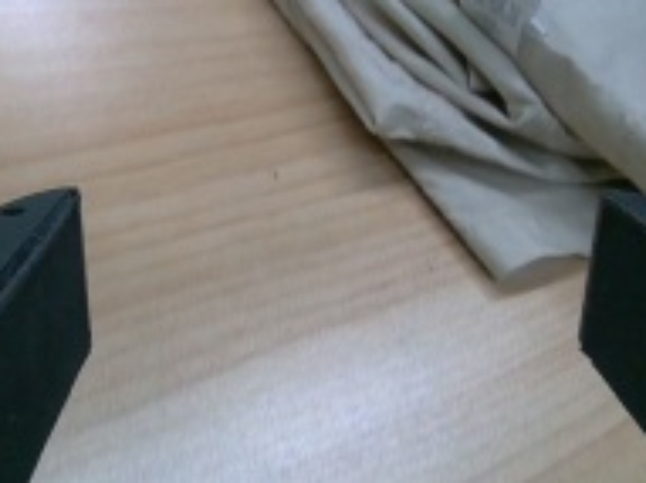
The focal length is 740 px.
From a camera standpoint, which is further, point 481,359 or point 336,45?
point 336,45

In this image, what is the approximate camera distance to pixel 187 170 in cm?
19.7

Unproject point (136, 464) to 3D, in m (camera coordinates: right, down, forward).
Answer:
(-0.036, 0.043, 0.142)

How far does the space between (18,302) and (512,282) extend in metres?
0.145

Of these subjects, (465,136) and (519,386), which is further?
(465,136)

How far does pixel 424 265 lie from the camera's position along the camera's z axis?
0.637 feet

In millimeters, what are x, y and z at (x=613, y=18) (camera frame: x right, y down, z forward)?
(108, -84, 276)

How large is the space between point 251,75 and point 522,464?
0.138m

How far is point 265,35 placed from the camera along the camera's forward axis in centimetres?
24.8

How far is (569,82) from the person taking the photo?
206 millimetres

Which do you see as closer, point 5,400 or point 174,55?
point 5,400

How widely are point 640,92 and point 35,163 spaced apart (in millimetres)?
194

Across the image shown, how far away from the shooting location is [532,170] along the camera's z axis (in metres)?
0.214

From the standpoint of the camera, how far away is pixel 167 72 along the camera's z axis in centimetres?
22.3

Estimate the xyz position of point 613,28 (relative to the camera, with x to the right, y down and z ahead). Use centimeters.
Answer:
(10.7, -7.9, 27.2)

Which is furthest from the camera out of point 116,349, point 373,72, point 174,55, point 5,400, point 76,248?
point 174,55

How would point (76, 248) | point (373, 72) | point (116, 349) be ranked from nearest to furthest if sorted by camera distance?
point (76, 248) → point (116, 349) → point (373, 72)

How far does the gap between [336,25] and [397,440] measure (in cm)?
12.6

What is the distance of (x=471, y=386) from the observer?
6.80 inches

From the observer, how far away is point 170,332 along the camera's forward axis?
16.3 cm

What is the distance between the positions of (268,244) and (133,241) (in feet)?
0.111

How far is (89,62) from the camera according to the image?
0.218 m
